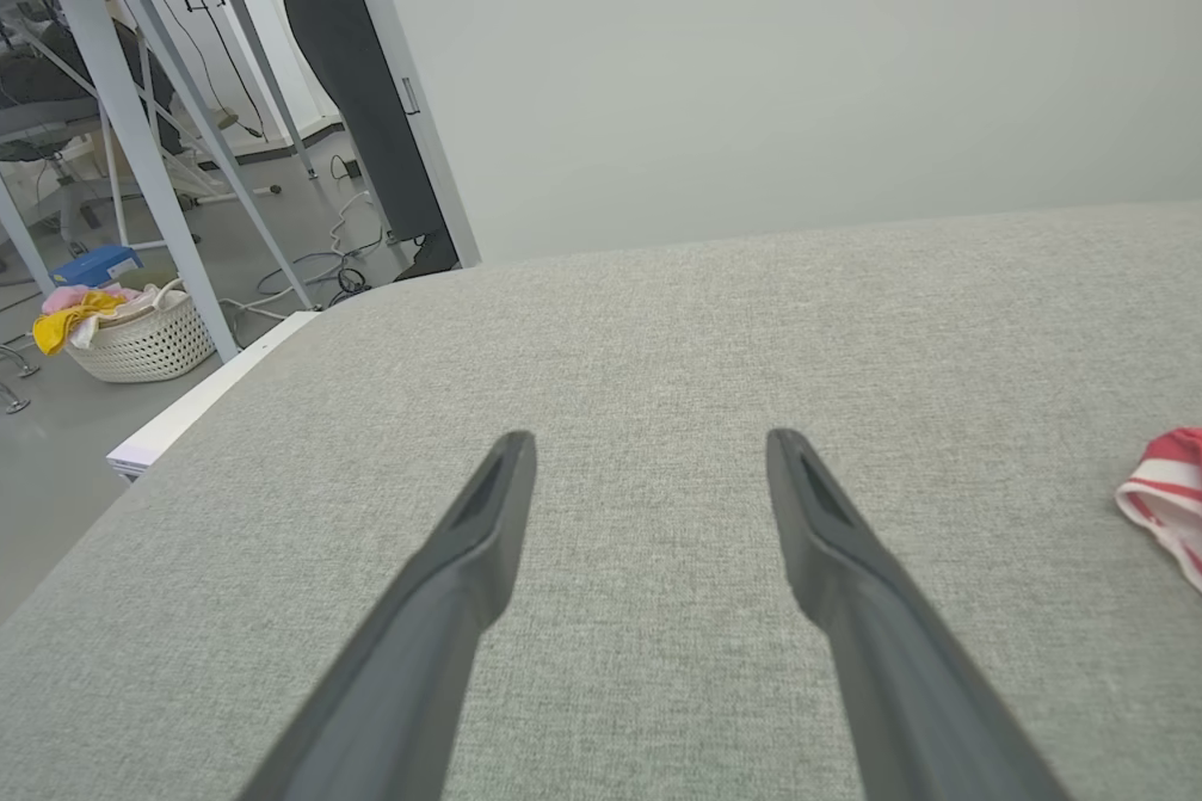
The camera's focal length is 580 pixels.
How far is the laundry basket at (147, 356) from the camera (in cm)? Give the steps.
True span ≈ 13.6 cm
Edge pixels: (125, 319), (161, 378)
Span in pixels = √((161 − 125)² + (378 − 319)²) = 69 px
Distance from the camera = focal length × true span ÷ span in pixels = 580 × 13.6 ÷ 69 = 114.3 cm
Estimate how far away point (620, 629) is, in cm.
18.3
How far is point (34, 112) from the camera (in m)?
1.81
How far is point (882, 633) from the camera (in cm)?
6.9
